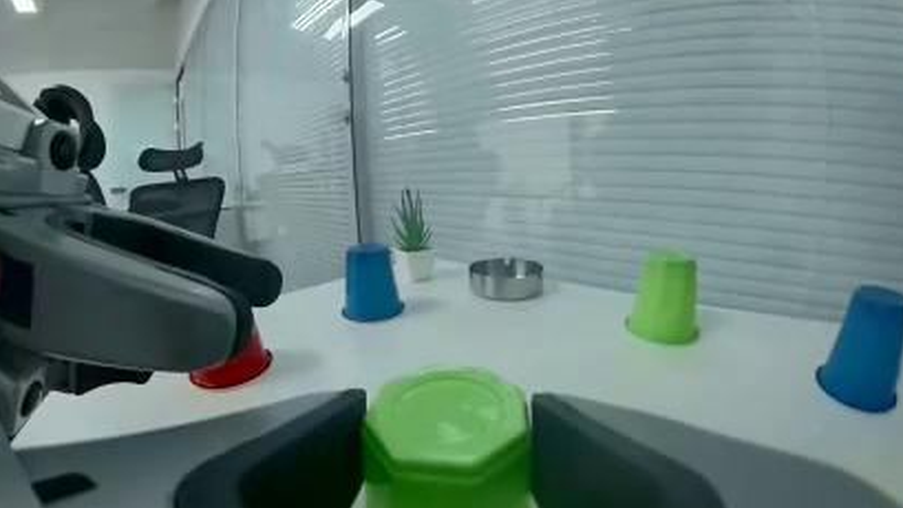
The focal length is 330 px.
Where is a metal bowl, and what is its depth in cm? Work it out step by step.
Pixel: (504, 279)
Endpoints: (469, 279), (542, 279)
Apparent size = 542 − 469 = 73 px
Real size ≈ 8.9 cm
Depth = focal length × real size / apparent size = 330 × 8.9 / 73 = 40.2 cm
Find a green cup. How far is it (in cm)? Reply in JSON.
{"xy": [665, 308], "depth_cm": 26.2}
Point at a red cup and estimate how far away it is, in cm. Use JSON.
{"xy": [252, 363], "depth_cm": 22.9}
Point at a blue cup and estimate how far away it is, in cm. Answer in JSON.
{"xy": [372, 288], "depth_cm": 34.3}
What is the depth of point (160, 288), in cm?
6.6
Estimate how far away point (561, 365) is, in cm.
25.1
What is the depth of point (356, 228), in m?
0.842
